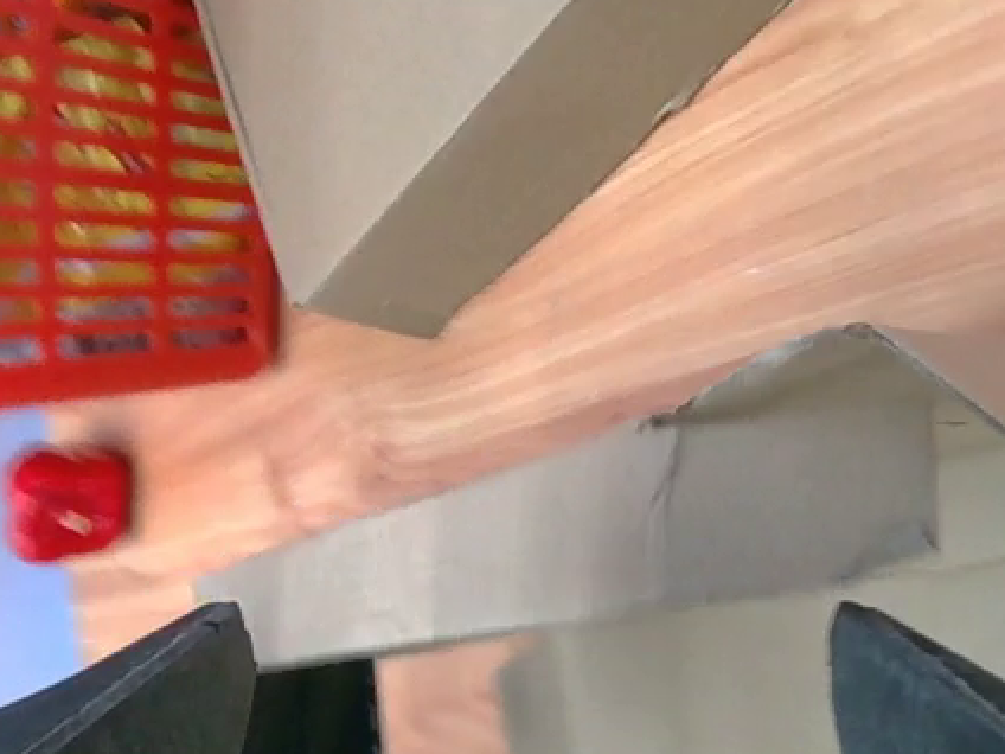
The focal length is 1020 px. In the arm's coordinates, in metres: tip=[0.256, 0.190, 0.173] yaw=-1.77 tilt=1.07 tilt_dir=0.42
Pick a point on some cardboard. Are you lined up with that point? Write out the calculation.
Cardboard: at (453, 81)
Where the gripper would land if lowered straight down: (606, 616)
Error right in the image ≈ -0.132 m
Error up in the image ≈ 0.133 m
Image right, in the arm's axes = (cos(yaw), sin(yaw)) = (cos(-1.77), sin(-1.77)) = (-0.198, -0.980)
Image up, in the arm's axes = (-sin(yaw), cos(yaw)) = (0.980, -0.198)
Move = error right * image right + error up * image up = -0.132 * (-0.198, -0.980) + 0.133 * (0.980, -0.198) = (0.156, 0.103) m
New position = tip + move = (0.256, 0.190) + (0.156, 0.103) = (0.412, 0.293) m
Length of the move = sqrt(0.156^2 + 0.103^2) = 0.187 m
Lined up (within 0.02 m)? 0.187 >= 0.02, so no
